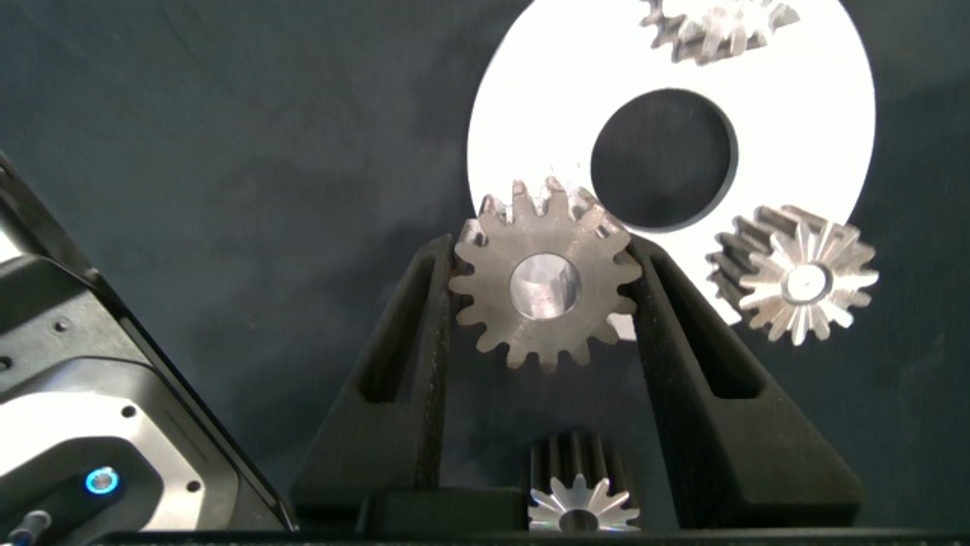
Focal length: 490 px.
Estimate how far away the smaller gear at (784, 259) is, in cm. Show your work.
Actual span ≈ 4.7 cm
Edges: (740, 217), (851, 323)
Apparent span = √((851 - 740)² + (323 - 217)²) = 153 px
Depth = focal length · actual span / apparent span = 490 · 4.7 / 153 = 15.1 cm
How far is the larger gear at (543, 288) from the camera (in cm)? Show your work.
Actual span ≈ 3.8 cm
Edges: (535, 352), (558, 184)
Apparent span = √((558 - 535)² + (352 - 184)²) = 170 px
Depth = focal length · actual span / apparent span = 490 · 3.8 / 170 = 11.0 cm
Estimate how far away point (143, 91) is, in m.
0.181
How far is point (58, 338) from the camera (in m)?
0.282
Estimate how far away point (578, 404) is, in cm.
21.1
